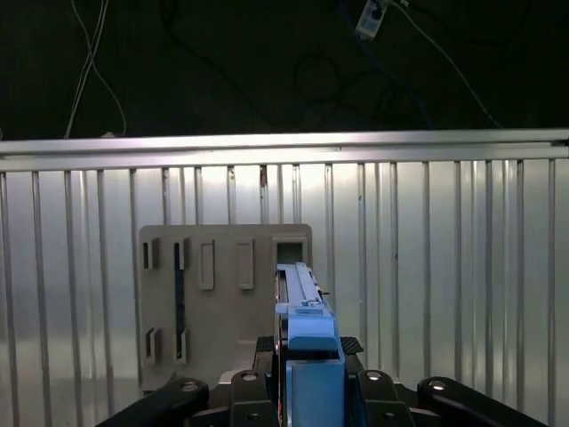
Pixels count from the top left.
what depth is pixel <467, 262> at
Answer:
~43.1 cm
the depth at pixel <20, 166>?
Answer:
~42.2 cm
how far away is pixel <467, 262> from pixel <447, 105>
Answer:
~100.3 cm
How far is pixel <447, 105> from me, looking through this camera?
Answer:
~124.9 cm
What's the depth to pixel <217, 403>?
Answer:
~10.6 cm
